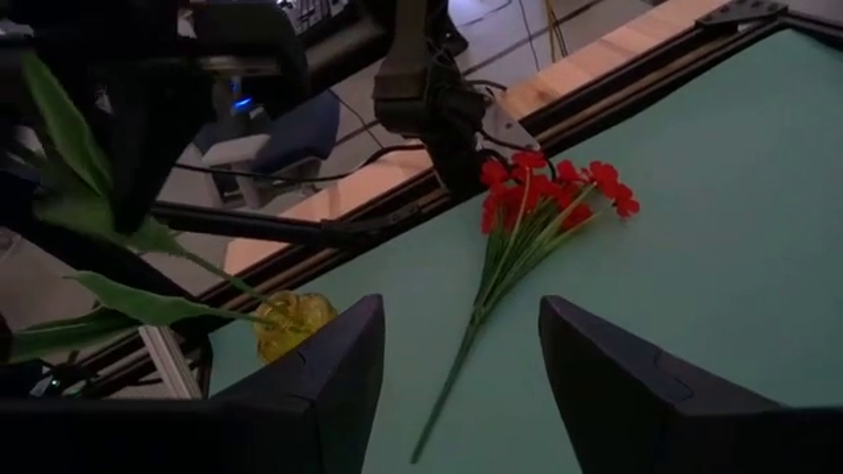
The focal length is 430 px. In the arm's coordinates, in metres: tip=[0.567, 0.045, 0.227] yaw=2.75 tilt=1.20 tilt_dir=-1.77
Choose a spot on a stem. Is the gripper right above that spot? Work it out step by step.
Stem: at (469, 336)
Where the gripper would land: below the picture
Gap right in the picture ≈ -0.074 m
Gap up in the picture ≈ 0.135 m
Picture right, in the arm's axes = (cos(yaw), sin(yaw)) = (cos(2.75), sin(2.75)) = (-0.924, 0.382)
Picture up, in the arm's axes = (-sin(yaw), cos(yaw)) = (-0.382, -0.924)
Move = gap right · picture right + gap up · picture up = -0.074 · (-0.924, 0.382) + 0.135 · (-0.382, -0.924) = (0.017, -0.153) m
Goal = tip + move = (0.567, 0.045) + (0.017, -0.153) = (0.584, -0.108) m
Distance to move = √(0.017² + (-0.153)²) = 0.154 m
Lined up (within 0.02 m)? 0.154 ≥ 0.02, so no
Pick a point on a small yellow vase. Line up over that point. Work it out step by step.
Small yellow vase: at (306, 311)
Where the gripper would land: below the picture
Gap right in the picture ≈ -0.184 m
Gap up in the picture ≈ 0.142 m
Picture right, in the arm's axes = (cos(yaw), sin(yaw)) = (cos(2.75), sin(2.75)) = (-0.924, 0.382)
Picture up, in the arm's axes = (-sin(yaw), cos(yaw)) = (-0.382, -0.924)
Move = gap right · picture right + gap up · picture up = -0.184 · (-0.924, 0.382) + 0.142 · (-0.382, -0.924) = (0.116, -0.201) m
Goal = tip + move = (0.567, 0.045) + (0.116, -0.201) = (0.683, -0.156) m
Distance to move = √(0.116² + (-0.201)²) = 0.232 m
Lined up before the move (within 0.02 m)? 0.232 ≥ 0.02, so no
